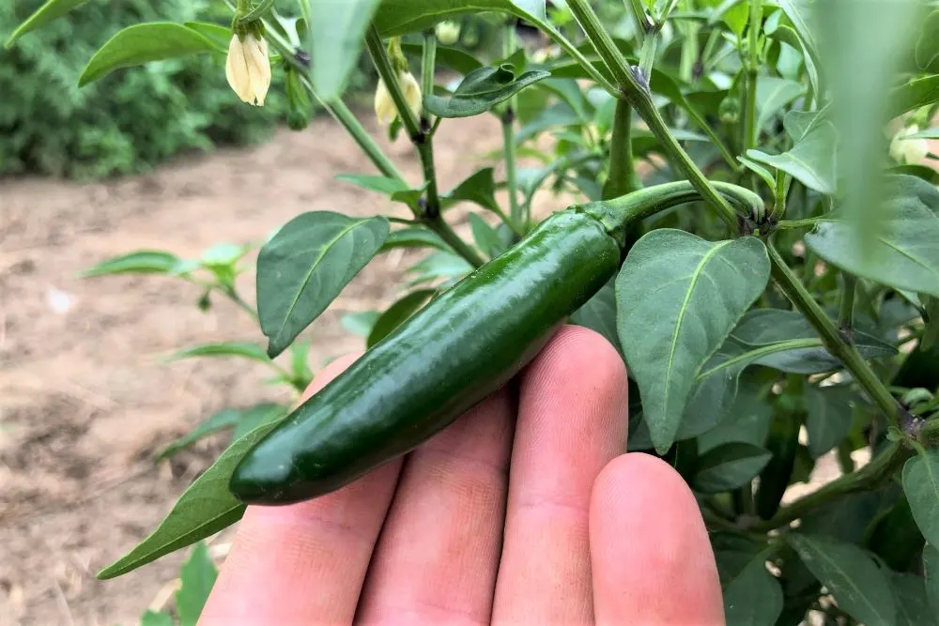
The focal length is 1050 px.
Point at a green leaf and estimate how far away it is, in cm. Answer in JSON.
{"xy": [682, 313], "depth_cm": 16.7}
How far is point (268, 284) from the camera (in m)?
0.200
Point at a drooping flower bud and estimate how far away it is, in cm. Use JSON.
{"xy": [249, 68], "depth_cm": 20.2}
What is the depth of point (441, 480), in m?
0.227
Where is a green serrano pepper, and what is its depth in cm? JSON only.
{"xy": [451, 351], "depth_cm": 19.0}
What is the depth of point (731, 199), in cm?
18.6
